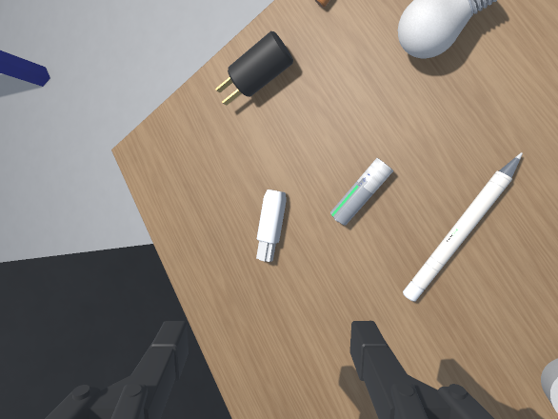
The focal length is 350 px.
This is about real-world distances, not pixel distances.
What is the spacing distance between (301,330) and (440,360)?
97 mm

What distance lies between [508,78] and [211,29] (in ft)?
4.377

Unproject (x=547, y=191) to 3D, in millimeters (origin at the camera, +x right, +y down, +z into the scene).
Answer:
(158, -10, 212)

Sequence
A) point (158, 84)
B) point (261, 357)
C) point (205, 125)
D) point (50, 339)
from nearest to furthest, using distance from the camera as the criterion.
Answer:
point (261, 357), point (205, 125), point (50, 339), point (158, 84)

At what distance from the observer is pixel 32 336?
0.459 metres

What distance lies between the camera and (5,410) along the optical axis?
39.5cm

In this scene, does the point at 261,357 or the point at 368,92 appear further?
the point at 261,357

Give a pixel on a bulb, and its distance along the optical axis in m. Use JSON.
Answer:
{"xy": [442, 17], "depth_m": 0.203}

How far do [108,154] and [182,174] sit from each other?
4.675 ft

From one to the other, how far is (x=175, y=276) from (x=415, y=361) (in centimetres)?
20.7

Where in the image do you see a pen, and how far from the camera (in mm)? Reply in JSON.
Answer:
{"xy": [461, 229], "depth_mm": 221}

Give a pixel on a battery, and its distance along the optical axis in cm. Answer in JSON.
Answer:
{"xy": [361, 191], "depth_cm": 24.0}

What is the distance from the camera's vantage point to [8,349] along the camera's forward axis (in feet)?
1.406

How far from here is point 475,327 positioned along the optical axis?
0.742 ft

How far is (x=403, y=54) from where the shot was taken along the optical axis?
0.797 feet

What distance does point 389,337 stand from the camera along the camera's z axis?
24.6cm

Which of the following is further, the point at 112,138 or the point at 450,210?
the point at 112,138

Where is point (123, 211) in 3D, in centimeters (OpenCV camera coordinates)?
(-68.1, 1.0, 151.5)

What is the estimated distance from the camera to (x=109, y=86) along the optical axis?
5.080 feet

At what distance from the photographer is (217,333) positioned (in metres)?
0.301

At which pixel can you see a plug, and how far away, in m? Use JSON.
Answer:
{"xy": [270, 224], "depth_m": 0.266}
